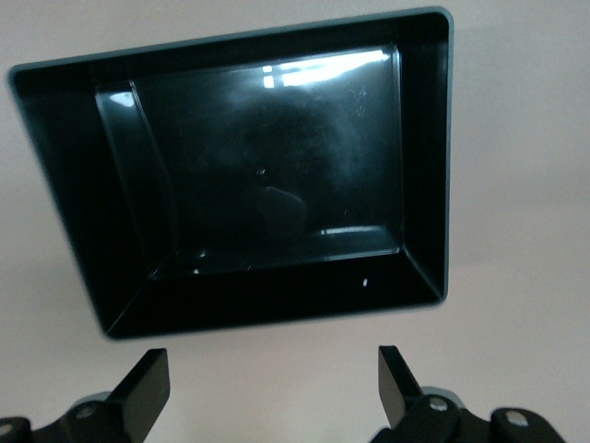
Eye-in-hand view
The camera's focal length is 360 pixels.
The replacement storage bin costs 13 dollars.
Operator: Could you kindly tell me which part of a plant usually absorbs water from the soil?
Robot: The roots usually absorb water from the soil.
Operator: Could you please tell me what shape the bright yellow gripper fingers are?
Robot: The gripper fingers are black rather than yellow, and they look angular.
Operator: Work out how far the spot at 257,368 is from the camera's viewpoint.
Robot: ~474 millimetres
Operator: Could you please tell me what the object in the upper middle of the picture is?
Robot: It is a shiny black tray with sloping sides.
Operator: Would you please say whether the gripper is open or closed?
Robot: It is open.
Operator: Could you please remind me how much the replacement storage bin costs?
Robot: The replacement storage bin costs 13 dollars.
